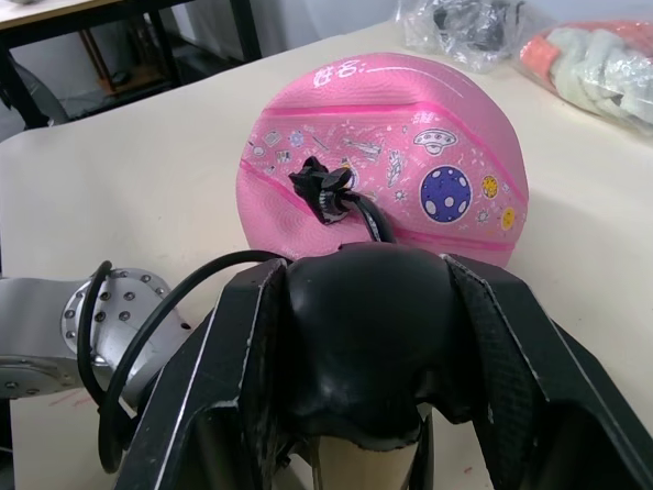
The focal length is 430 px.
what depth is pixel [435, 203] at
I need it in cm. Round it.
I'd estimate 21cm.

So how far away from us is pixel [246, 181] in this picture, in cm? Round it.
That's 28cm.

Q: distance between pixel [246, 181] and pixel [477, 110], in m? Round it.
About 0.14m.

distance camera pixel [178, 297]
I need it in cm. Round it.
I'd estimate 20cm.

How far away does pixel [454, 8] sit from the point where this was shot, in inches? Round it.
About 25in.

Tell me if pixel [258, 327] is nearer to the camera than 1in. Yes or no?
No

